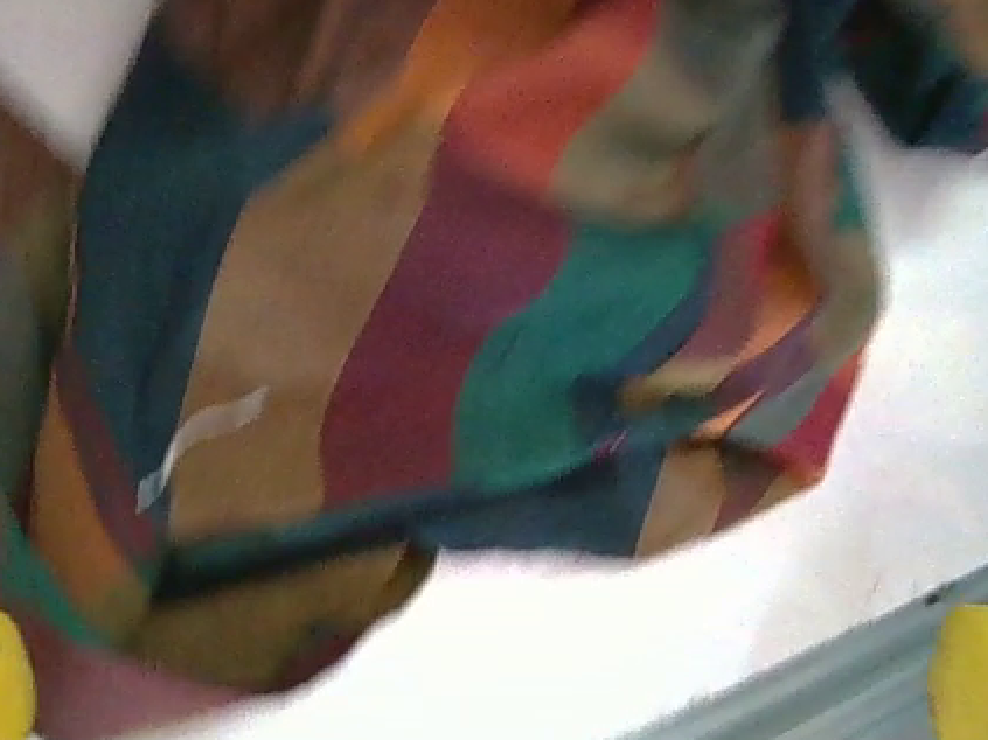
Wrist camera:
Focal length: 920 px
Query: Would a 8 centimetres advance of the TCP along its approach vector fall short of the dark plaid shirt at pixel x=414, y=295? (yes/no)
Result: Yes
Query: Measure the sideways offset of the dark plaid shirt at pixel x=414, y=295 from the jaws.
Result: 0.5 inches left
